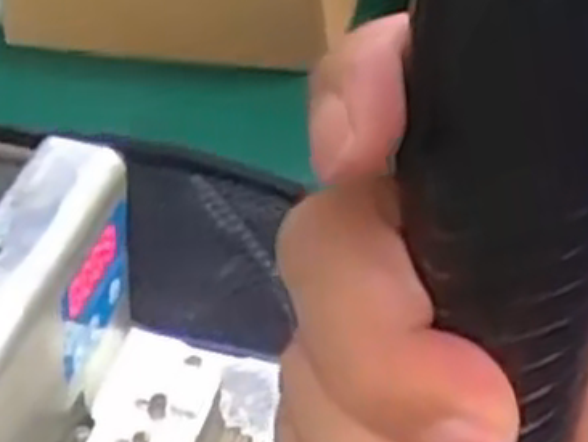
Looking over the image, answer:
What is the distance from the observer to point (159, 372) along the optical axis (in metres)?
0.344

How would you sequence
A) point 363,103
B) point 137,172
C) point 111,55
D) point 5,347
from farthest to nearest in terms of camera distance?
point 111,55
point 137,172
point 5,347
point 363,103

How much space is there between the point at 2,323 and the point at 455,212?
0.134m

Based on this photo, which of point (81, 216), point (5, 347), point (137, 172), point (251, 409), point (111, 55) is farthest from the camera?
point (111, 55)

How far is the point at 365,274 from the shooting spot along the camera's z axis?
185 millimetres

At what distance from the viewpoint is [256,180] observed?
1.385 ft

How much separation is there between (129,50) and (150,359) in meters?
0.348

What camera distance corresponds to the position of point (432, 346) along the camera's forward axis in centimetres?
18.2

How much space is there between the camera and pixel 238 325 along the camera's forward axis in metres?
0.450

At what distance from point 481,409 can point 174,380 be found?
17.5cm

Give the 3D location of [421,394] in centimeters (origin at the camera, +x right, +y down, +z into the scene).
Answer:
(2.0, 2.6, 18.0)

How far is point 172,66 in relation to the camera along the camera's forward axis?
661 mm

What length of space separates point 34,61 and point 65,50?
2.1cm

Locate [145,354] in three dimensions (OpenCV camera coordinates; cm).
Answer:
(-4.3, 3.9, 34.9)

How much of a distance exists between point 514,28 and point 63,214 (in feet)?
0.541

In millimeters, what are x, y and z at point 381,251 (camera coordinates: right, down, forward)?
(14, 5, 188)

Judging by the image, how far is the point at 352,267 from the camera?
0.609 feet

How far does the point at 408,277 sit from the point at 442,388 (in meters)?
0.018

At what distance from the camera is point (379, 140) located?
17.3 centimetres

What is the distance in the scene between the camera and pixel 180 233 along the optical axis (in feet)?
1.442

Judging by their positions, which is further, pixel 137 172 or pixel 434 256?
pixel 137 172

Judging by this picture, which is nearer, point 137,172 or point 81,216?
point 81,216

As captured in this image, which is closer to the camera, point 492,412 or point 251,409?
point 492,412
